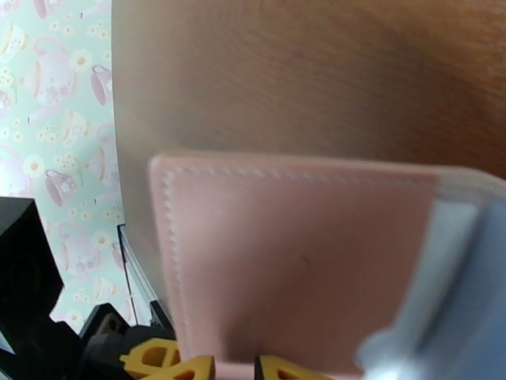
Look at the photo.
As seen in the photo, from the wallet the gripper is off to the left.
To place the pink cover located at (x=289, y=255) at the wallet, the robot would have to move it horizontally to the right in the image.
